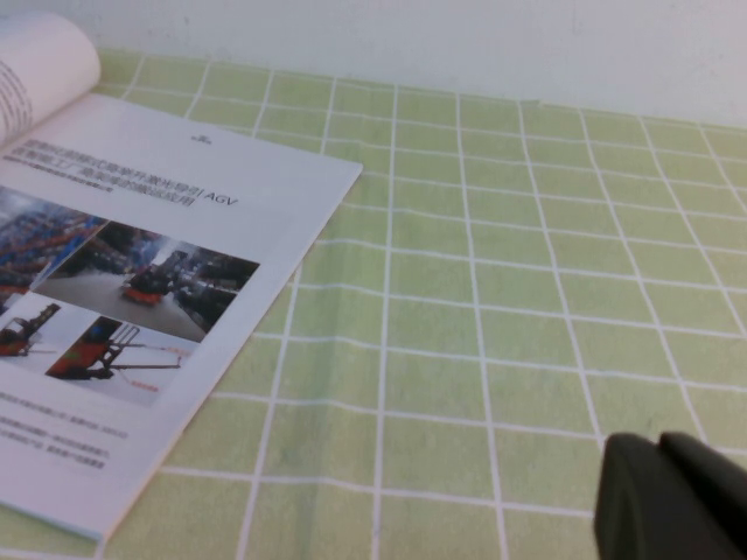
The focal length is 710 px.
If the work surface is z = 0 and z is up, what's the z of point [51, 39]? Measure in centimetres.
about 4.6 centimeters

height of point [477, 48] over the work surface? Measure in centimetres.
about 3.7 centimeters

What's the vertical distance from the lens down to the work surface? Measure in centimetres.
about 23.4 centimeters

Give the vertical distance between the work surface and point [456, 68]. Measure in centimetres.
about 2.0 centimeters

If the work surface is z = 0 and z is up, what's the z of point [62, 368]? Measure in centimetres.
about 0.0 centimeters

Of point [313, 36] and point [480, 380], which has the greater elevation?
point [313, 36]

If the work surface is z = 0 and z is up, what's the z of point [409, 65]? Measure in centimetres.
about 1.7 centimeters

